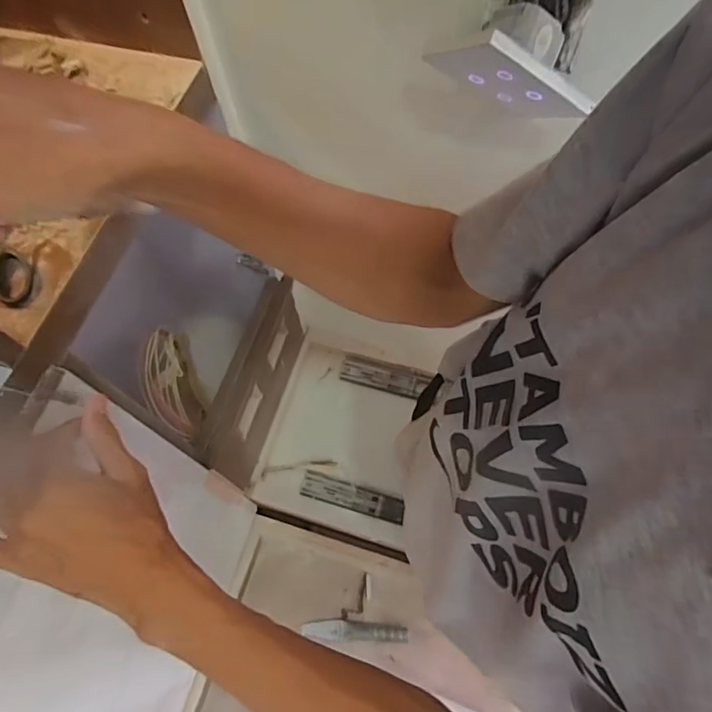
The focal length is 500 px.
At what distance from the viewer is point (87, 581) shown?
309 millimetres

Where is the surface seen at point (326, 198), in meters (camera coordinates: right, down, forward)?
(-0.016, -0.086, 0.275)

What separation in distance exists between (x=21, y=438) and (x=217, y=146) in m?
0.283

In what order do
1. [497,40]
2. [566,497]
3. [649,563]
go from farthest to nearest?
[497,40] > [566,497] > [649,563]

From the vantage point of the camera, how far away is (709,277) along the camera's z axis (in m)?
0.178

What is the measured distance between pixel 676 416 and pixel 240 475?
79.4 cm

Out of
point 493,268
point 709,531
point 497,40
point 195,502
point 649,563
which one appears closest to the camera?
point 709,531

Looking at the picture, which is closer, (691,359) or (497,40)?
(691,359)

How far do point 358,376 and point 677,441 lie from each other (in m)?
0.836

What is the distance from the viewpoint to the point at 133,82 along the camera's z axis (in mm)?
485

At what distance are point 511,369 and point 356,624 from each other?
82.0cm

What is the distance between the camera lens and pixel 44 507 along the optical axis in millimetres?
298

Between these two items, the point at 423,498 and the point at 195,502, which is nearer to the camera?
the point at 423,498

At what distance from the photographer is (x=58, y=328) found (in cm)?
40.1

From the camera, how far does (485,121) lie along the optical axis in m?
0.490

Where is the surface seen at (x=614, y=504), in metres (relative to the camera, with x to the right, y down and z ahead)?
(0.113, 0.065, 0.220)

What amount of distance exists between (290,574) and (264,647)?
733mm

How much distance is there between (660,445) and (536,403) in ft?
0.254

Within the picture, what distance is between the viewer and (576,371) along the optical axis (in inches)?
9.54

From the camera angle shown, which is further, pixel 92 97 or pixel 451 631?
pixel 451 631

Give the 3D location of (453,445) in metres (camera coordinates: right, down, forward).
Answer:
(0.073, 0.067, 0.377)

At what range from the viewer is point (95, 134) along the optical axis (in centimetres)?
17.9

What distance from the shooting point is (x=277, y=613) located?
0.945 meters
